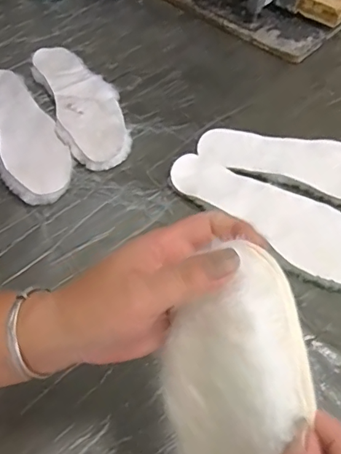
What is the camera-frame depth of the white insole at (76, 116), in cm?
70.9
